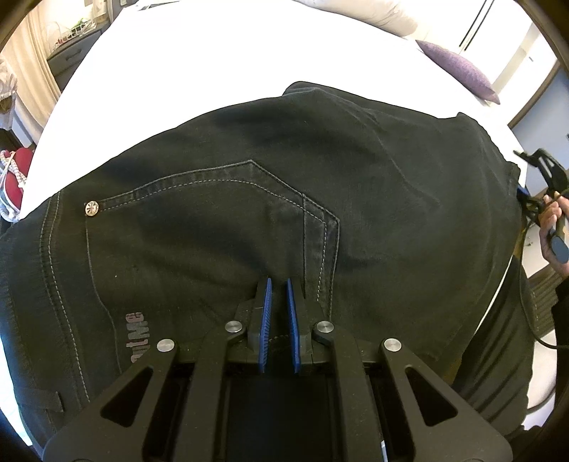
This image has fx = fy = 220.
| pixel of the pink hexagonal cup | not in this picture |
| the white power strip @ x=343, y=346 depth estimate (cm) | not in the image |
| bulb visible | no |
